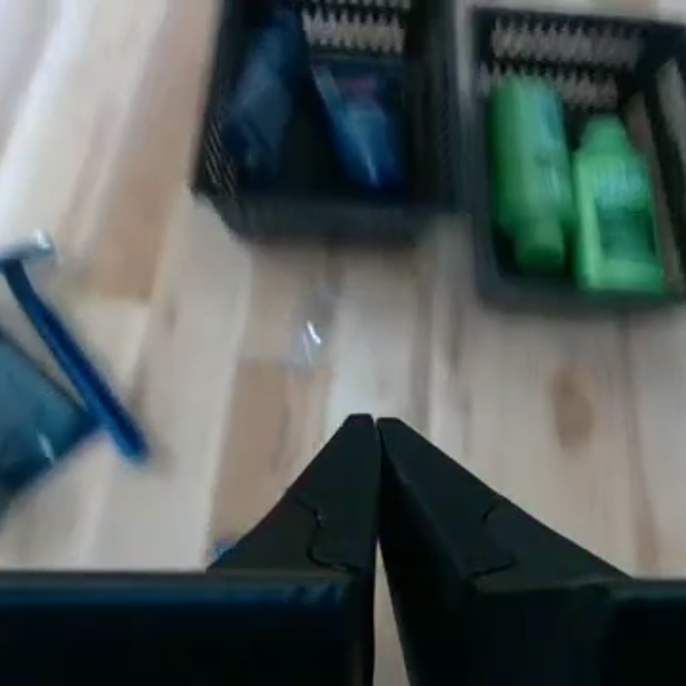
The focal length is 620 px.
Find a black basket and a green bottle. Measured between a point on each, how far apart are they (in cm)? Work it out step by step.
Black basket: at (382, 31), depth ~ 33.3 cm
Green bottle: at (530, 155), depth ~ 29.5 cm
Gap across the image ~ 10.4 cm
Depth gap = 33.3 - 29.5 = 3.8 cm
Total distance = sqrt(gap across the image**2 + depth gap**2) = sqrt(10.4**2 + 3.8**2) = 11.1 cm
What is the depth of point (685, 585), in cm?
3.6
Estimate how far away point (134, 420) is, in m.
0.262
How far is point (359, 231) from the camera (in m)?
0.271
